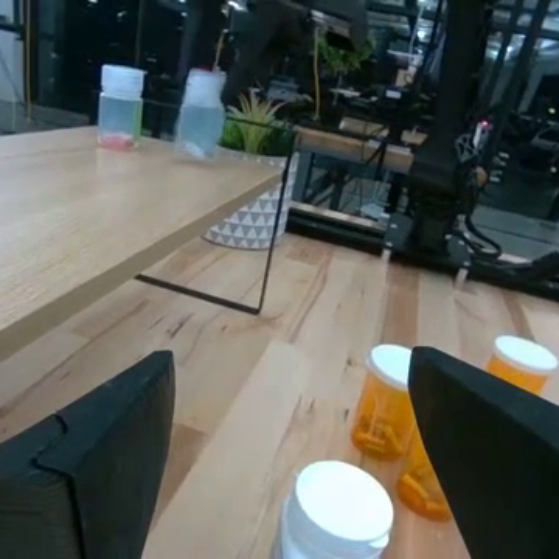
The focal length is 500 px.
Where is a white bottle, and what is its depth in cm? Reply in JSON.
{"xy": [336, 522], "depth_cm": 18.2}
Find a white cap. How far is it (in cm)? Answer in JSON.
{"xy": [517, 351], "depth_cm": 37.6}
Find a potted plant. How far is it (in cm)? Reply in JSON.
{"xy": [256, 140], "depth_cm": 63.5}
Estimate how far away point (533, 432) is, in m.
0.068
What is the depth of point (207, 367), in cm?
41.0
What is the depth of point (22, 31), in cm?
373.5
